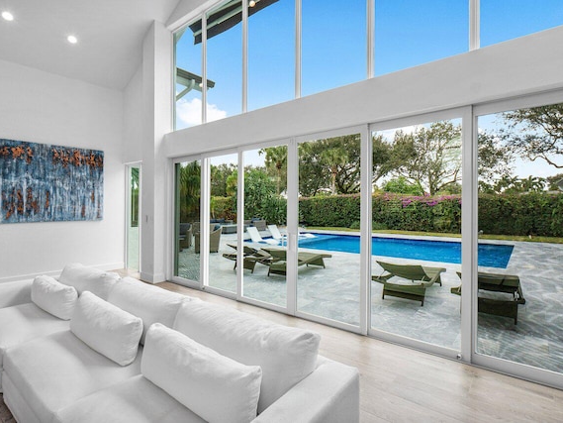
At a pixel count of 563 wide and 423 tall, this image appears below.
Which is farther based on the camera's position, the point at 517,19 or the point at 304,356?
the point at 517,19

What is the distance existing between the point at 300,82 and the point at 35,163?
4633mm

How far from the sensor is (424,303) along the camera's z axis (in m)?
2.89

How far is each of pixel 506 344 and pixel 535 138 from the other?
1627 millimetres

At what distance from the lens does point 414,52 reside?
2972mm

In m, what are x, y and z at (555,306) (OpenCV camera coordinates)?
(2.02, 0.70, 2.28)

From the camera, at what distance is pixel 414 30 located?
300cm

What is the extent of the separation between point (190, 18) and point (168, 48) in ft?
2.11

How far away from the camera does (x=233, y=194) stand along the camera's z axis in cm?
463

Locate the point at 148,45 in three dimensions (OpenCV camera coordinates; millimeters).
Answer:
(-2299, -2887, 5523)

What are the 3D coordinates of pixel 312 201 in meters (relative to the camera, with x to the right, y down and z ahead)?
(0.36, -0.12, 3.69)

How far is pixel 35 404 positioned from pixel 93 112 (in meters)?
5.83

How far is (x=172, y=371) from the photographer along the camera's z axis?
1476mm

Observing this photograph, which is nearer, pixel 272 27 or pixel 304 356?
pixel 304 356

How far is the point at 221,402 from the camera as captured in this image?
4.15ft

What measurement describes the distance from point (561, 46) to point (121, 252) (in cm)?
703

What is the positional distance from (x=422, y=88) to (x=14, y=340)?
3.69 meters

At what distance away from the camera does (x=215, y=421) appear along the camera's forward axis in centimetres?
128

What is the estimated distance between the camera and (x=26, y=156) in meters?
5.24

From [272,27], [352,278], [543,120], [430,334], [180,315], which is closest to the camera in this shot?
[180,315]

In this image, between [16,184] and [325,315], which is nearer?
[325,315]

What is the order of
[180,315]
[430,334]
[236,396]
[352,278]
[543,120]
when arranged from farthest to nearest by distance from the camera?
1. [352,278]
2. [430,334]
3. [543,120]
4. [180,315]
5. [236,396]

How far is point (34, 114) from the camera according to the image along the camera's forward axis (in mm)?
5370
